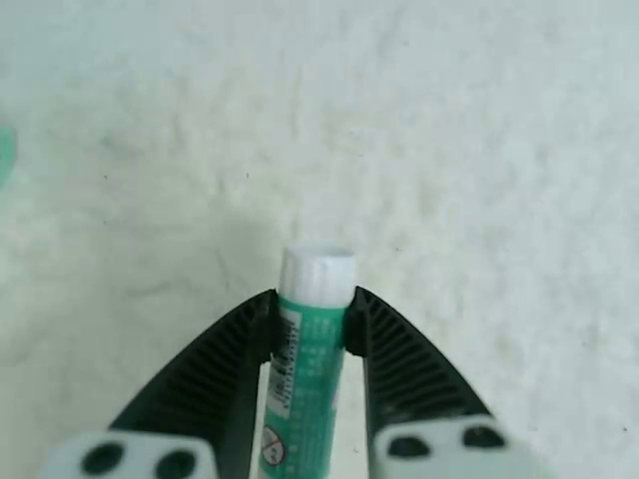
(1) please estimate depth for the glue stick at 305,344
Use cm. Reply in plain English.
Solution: 12.4 centimetres, roughly.
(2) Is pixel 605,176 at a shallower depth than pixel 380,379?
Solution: No
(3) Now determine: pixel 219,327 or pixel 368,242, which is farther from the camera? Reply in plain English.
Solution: Farther: pixel 368,242
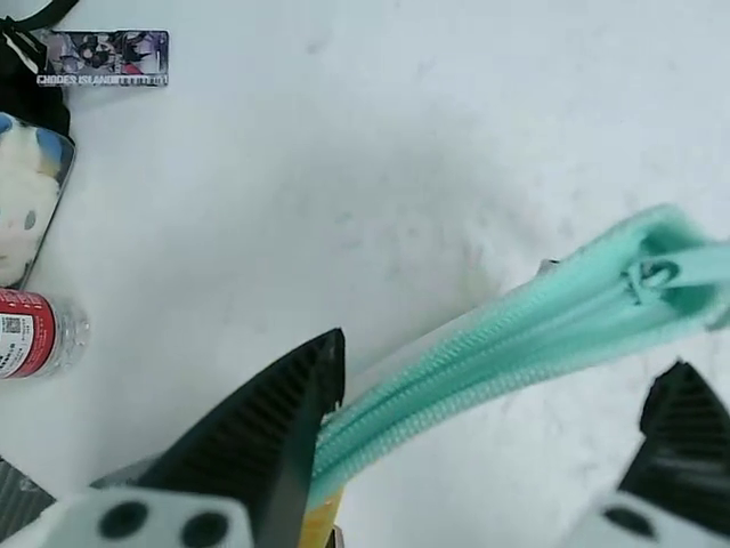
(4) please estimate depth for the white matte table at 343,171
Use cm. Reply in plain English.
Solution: 36.5 centimetres, roughly.
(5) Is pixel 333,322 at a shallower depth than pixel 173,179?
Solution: Yes
